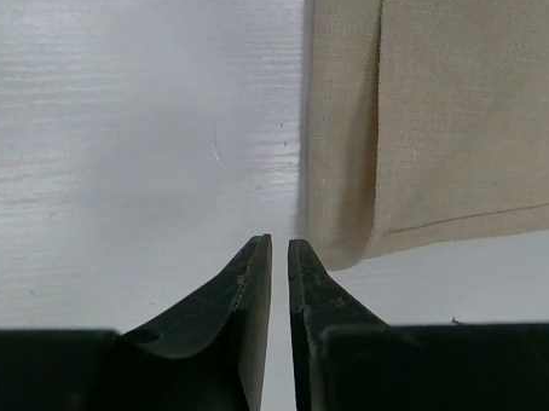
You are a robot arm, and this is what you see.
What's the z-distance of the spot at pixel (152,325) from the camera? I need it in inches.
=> 3.3
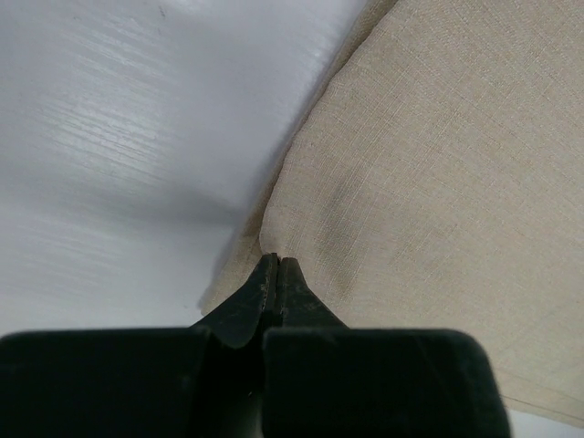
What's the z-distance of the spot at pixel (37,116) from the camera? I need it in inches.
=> 5.0
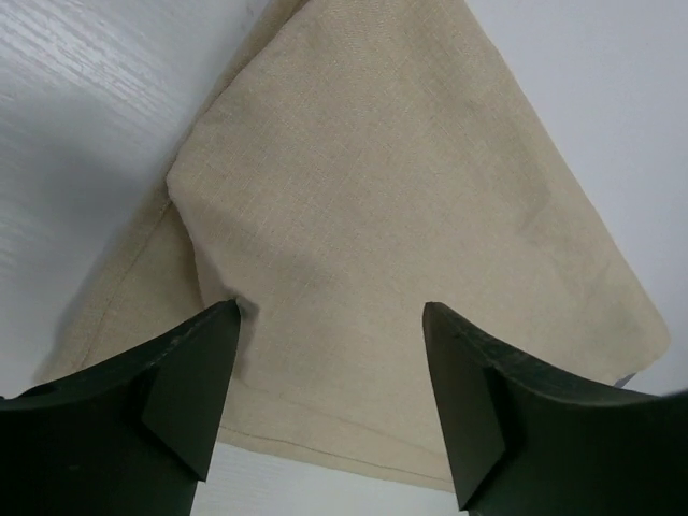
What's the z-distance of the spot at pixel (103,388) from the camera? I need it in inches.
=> 2.9
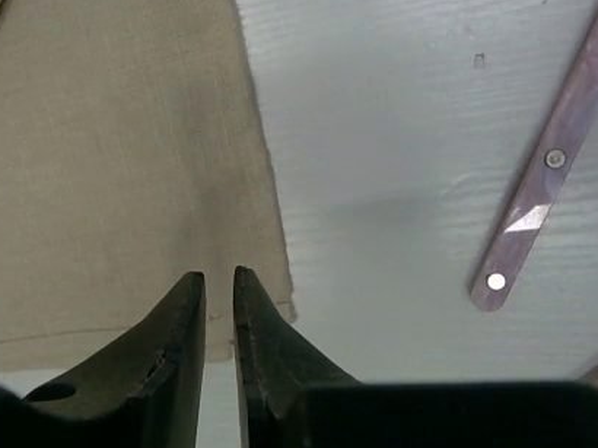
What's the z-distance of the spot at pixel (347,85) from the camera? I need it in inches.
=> 8.0
